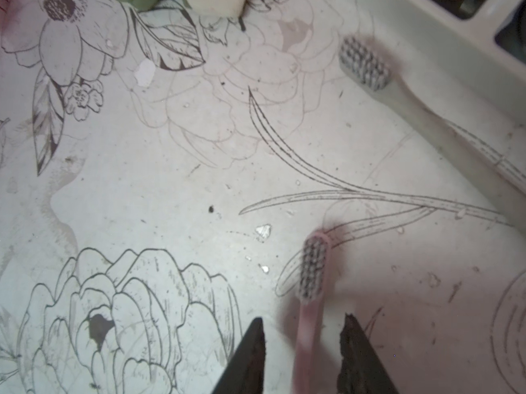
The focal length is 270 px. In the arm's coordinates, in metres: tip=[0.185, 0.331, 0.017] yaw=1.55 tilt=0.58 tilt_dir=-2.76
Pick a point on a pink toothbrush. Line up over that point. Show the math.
Pink toothbrush: at (308, 327)
Going straight down, the gripper lands at: (308, 326)
Error right in the image ≈ 0.000 m
Error up in the image ≈ 0.000 m
Image right, in the arm's axes = (cos(yaw), sin(yaw)) = (cos(1.55), sin(1.55)) = (0.021, 1.000)
Image up, in the arm's axes = (-sin(yaw), cos(yaw)) = (-1.000, 0.021)
Move = error right × image right + error up × image up = 0.000 × (0.021, 1.000) + 0.000 × (-1.000, 0.021) = (0.000, 0.000) m
Target = tip + move = (0.185, 0.331) + (0.000, 0.000) = (0.185, 0.331) m
Length of the move = √(0.000² + 0.000²) = 0.000 m
Lined up to begin with (within 0.02 m)? 0.000 < 0.02, so yes
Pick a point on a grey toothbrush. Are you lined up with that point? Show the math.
Grey toothbrush: at (456, 151)
Going straight down, the gripper lands at: (308, 326)
Error right in the image ≈ 0.052 m
Error up in the image ≈ 0.059 m
Image right, in the arm's axes = (cos(yaw), sin(yaw)) = (cos(1.55), sin(1.55)) = (0.021, 1.000)
Image up, in the arm's axes = (-sin(yaw), cos(yaw)) = (-1.000, 0.021)
Move = error right × image right + error up × image up = 0.052 × (0.021, 1.000) + 0.059 × (-1.000, 0.021) = (-0.058, 0.053) m
Target = tip + move = (0.185, 0.331) + (-0.058, 0.053) = (0.127, 0.384) m
Length of the move = √((-0.058)² + 0.053²) = 0.079 m
Lined up (within 0.02 m)? 0.079 ≥ 0.02, so no
